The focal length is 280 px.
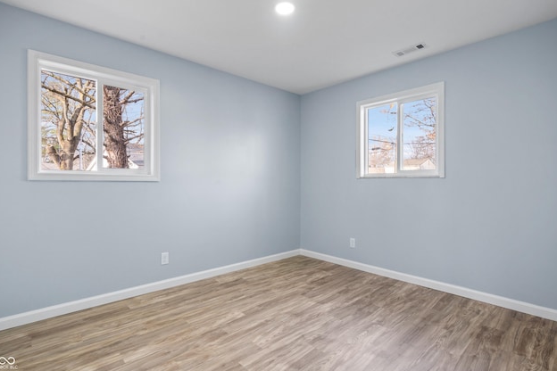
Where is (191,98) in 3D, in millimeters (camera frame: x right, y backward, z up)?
(-1059, -3436, 1058)

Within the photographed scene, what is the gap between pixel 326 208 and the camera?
4.43 metres

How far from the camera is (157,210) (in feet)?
10.4

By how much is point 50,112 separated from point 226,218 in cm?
216

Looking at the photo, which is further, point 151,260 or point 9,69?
point 151,260

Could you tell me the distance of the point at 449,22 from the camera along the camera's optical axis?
8.44ft

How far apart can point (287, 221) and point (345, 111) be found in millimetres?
1930

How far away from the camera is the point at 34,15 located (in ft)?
7.91

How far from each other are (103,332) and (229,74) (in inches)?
125

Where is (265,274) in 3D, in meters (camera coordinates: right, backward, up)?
(-0.17, -3.78, -1.18)

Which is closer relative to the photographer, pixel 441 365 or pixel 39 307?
pixel 441 365

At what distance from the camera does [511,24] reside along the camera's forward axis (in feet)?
8.57

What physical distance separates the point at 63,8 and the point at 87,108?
0.85 m

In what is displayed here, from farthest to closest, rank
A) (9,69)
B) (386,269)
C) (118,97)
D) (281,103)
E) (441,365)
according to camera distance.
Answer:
(281,103)
(386,269)
(118,97)
(9,69)
(441,365)

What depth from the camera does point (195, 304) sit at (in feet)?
9.25

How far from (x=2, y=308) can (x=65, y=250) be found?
0.58m

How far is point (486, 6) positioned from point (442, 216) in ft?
6.64

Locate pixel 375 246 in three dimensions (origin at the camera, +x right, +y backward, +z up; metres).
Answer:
(1.29, -3.83, -0.82)

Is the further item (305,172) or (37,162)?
(305,172)

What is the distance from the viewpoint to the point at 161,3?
2.30 metres

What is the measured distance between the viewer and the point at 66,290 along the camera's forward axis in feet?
8.48

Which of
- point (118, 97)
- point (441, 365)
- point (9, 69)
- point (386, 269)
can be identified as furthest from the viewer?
point (386, 269)

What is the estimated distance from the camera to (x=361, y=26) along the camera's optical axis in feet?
8.66
